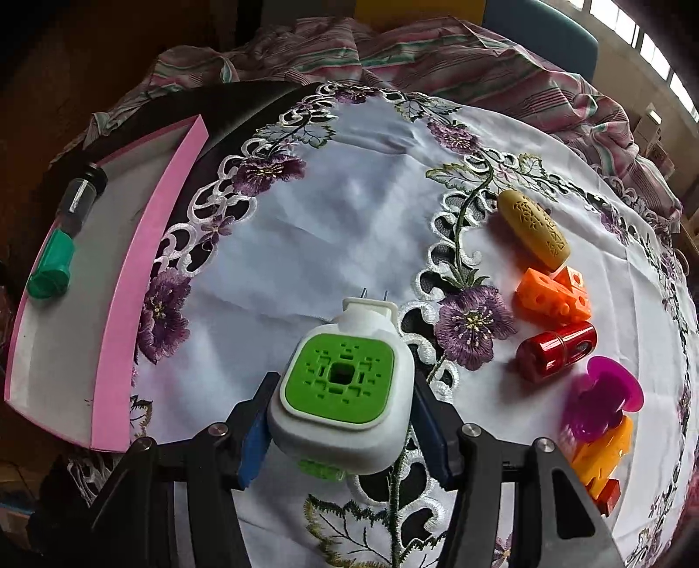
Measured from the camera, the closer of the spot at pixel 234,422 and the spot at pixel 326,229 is the spot at pixel 234,422.
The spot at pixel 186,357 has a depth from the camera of 5.0 in.
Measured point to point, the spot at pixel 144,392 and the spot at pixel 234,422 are 3.4 in apart.
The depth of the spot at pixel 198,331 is 5.3 in.
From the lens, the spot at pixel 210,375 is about 4.9 in away.
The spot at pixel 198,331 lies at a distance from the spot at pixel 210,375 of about 1.1 in.
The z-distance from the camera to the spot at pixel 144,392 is 4.6 in.
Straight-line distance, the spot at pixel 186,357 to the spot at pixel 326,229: 4.6 in.
